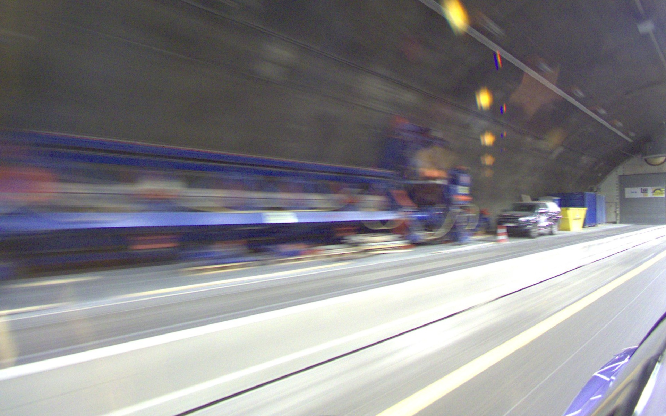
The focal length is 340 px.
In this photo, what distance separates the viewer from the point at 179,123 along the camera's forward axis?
9358 mm

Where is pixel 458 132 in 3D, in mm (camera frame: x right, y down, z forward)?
(6360, -3350, 16856)

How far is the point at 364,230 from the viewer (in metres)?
12.8

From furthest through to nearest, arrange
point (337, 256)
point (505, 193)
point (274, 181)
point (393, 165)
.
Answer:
point (505, 193), point (393, 165), point (274, 181), point (337, 256)

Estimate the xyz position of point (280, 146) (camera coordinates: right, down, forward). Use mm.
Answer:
(-1623, -1841, 11528)

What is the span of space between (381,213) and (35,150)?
29.0 ft

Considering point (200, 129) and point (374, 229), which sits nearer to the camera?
point (200, 129)

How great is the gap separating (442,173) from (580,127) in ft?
54.0

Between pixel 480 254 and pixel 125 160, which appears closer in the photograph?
pixel 125 160

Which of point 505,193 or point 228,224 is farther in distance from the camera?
point 505,193

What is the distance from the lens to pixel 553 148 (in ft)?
79.2

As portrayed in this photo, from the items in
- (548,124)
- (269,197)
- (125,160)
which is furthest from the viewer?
(548,124)

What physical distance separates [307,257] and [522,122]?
15942 millimetres

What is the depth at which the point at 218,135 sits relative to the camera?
10.1m

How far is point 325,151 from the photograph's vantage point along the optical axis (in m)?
12.8

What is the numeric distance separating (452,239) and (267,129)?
369 inches

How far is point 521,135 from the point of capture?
2030cm

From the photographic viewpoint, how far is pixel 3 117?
7212 mm

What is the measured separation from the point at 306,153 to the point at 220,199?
4655 millimetres

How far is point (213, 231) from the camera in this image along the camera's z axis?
8.88 meters

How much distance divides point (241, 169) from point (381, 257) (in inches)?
179

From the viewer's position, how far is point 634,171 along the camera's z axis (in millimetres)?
35178

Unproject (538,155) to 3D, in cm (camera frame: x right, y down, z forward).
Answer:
(1452, -323, 2380)
